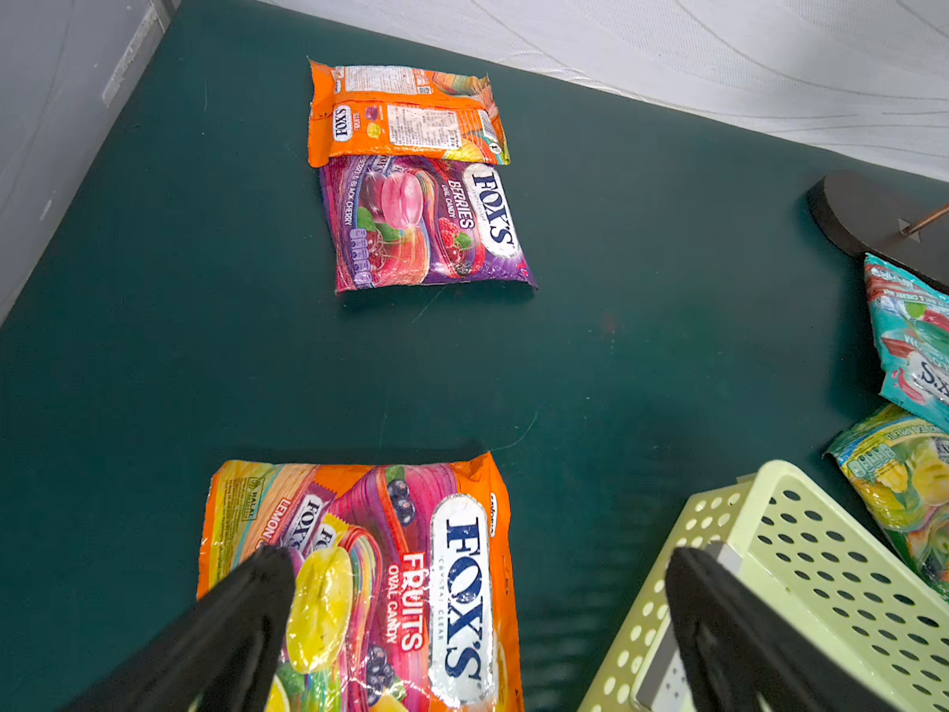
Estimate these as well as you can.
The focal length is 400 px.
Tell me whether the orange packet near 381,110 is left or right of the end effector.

The orange packet near 381,110? left.

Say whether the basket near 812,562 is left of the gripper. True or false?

false

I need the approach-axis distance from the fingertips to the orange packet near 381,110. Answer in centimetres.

32.0 centimeters from the fingertips.

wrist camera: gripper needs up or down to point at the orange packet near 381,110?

Needs to go up.

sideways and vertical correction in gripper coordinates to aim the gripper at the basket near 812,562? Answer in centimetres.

It's 20.5 centimeters right and 13.5 centimeters down in the gripper's frame.

